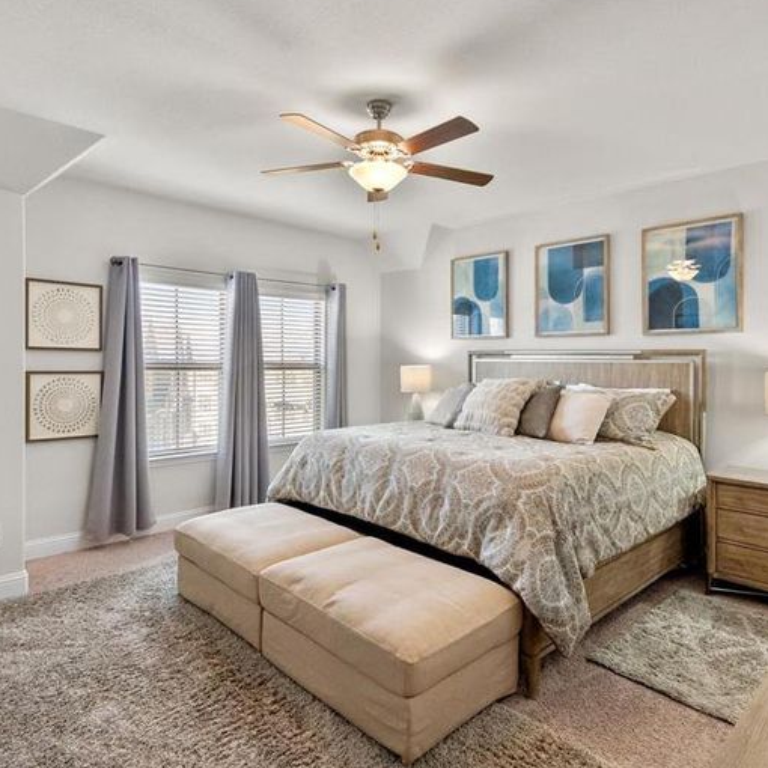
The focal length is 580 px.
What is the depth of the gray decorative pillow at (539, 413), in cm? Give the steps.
Endpoints: (548, 382), (530, 437)
Physical size: about 37.6 cm
Apparent size = sqrt((548 - 530)^2 + (437 - 382)^2) = 58 px
Distance = focal length * physical size / apparent size = 580 * 37.6 / 58 = 376.0 cm
